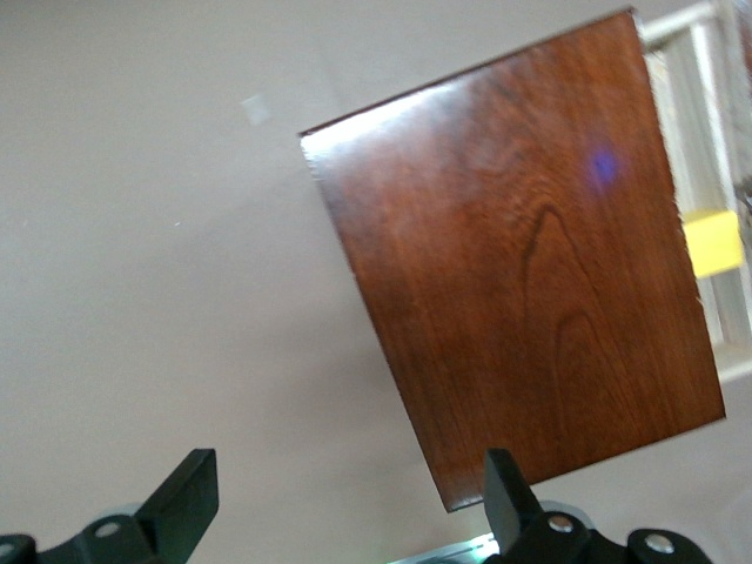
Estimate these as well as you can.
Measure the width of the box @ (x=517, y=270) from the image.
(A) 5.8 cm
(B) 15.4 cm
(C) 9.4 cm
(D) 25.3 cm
D
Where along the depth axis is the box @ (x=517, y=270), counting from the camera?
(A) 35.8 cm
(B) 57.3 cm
A
